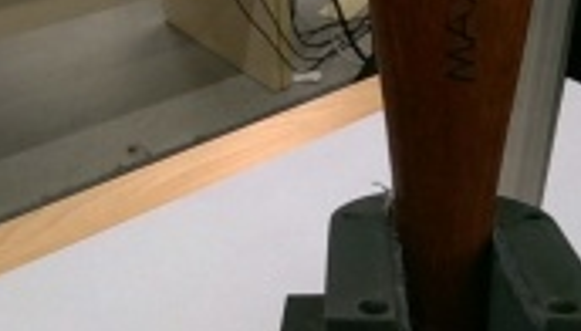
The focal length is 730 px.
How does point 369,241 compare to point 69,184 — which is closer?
point 369,241

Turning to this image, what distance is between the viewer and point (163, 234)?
1.562 feet

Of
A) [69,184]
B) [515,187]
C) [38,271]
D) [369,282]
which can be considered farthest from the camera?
[69,184]

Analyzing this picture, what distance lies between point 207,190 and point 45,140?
4.188 ft

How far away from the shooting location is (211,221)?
0.485 m

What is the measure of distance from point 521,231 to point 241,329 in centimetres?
32.7

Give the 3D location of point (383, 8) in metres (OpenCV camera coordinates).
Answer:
(0.010, -0.017, 0.081)

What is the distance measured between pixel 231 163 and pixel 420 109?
0.479 metres

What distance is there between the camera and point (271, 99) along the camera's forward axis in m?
1.803

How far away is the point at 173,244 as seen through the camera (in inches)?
18.39

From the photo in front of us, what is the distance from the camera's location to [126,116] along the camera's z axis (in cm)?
176.6

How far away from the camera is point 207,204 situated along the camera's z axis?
1.645ft

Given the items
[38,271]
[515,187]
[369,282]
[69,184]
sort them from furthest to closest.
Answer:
1. [69,184]
2. [38,271]
3. [515,187]
4. [369,282]

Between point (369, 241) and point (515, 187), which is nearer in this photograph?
point (369, 241)

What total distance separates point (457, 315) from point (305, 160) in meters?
0.449

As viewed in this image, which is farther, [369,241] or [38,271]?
[38,271]

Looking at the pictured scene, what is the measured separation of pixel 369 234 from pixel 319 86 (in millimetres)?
1764

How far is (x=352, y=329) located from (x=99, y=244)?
0.417 meters

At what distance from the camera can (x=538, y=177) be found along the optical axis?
291 mm

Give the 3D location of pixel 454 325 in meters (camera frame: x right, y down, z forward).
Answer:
(0.022, 0.021, 0.093)

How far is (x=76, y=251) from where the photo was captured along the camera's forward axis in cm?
46.6

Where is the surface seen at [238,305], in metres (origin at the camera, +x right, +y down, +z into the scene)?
(-0.029, 0.081, 0.419)

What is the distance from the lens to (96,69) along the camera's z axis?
196.3 centimetres
